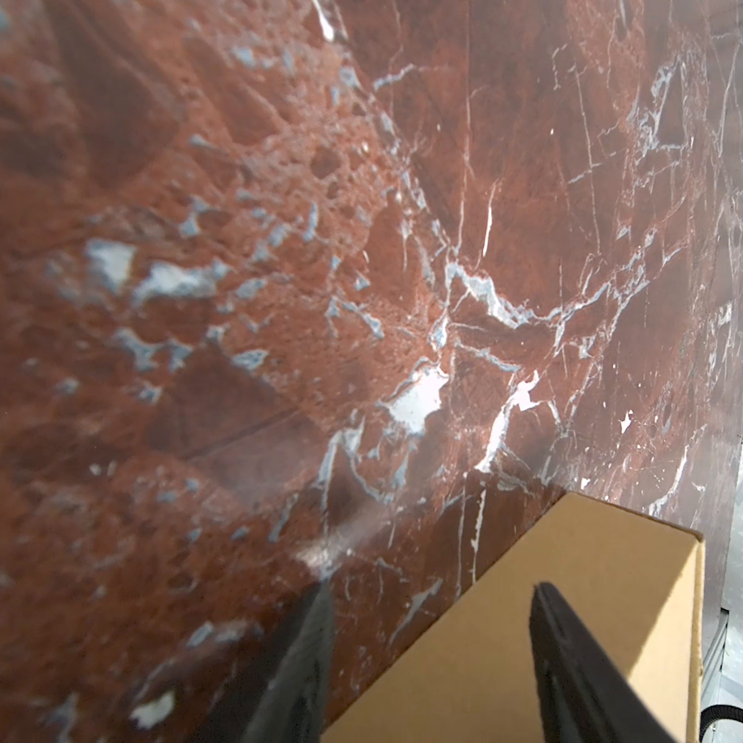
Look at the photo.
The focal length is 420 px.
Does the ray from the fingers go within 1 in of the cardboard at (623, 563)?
No.
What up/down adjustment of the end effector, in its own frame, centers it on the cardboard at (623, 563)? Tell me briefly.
The gripper should go 1.1 in down.
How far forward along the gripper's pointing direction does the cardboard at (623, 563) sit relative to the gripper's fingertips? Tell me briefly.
1.4 in forward.
